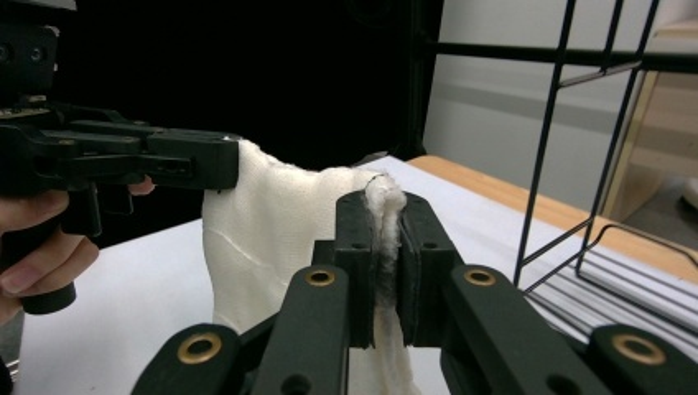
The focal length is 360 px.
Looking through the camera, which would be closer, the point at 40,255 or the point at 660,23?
the point at 40,255

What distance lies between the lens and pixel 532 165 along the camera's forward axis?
1362mm

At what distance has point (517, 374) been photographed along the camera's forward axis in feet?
0.151

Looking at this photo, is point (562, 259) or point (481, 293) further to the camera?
point (562, 259)

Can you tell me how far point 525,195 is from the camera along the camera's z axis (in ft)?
1.696

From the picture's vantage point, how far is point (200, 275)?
0.369 m

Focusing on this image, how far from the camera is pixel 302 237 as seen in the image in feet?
0.489

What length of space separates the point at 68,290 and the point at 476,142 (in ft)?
5.007

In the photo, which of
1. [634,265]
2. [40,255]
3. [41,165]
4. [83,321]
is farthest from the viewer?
[634,265]

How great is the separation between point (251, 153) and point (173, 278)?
0.844ft

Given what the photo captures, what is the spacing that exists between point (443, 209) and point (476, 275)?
0.399 m

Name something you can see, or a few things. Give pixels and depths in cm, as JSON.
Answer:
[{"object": "cloth", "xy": [272, 229], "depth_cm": 16.1}]

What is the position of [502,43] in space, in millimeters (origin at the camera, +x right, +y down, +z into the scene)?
(596, -592, 1371)

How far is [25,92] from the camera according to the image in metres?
0.184

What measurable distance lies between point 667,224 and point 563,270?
1.498 m

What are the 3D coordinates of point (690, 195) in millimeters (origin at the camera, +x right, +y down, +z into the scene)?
(1393, -9, 1448)

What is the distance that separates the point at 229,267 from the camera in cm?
17.6

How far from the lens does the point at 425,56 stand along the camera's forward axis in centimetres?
141.4
